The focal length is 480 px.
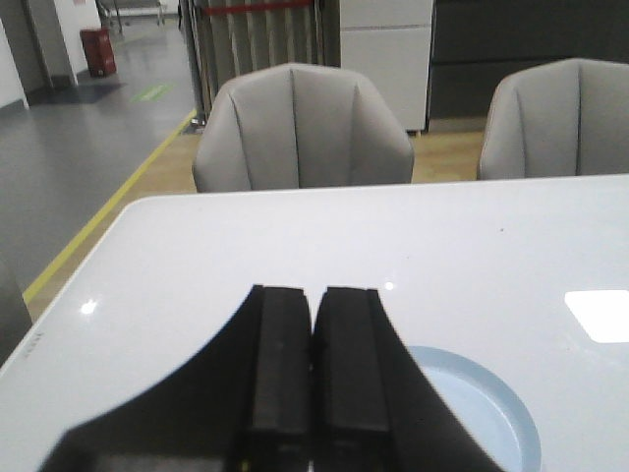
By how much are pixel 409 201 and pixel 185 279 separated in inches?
15.55

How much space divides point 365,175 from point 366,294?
102.0cm

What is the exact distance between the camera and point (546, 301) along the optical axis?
1.885ft

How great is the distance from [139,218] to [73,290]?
19.8 cm

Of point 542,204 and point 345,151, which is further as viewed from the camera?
point 345,151

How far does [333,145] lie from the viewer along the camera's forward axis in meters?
1.137

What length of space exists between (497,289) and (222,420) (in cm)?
58.5

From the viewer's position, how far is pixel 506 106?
1.018 m

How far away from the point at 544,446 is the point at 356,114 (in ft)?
2.710

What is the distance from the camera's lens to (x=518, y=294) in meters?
0.589

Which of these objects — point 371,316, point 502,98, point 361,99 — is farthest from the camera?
point 361,99

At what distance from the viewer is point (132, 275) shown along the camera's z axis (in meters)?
0.670

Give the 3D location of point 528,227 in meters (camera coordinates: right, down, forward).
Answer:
(0.320, 0.020, 0.729)

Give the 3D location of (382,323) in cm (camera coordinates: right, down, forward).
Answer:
(1.4, 2.3, 10.0)

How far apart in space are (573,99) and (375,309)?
1115 mm

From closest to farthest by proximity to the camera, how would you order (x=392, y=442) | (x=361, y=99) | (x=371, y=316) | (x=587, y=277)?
(x=392, y=442) < (x=371, y=316) < (x=587, y=277) < (x=361, y=99)

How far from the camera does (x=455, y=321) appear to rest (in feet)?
1.813

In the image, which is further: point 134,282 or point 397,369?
point 134,282

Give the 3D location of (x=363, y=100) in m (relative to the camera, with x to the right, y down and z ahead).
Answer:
(0.110, -0.261, 1.109)

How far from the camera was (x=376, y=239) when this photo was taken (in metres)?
0.722

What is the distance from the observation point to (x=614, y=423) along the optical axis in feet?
1.389

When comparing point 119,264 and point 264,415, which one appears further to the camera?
point 119,264

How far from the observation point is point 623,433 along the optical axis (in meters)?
0.414
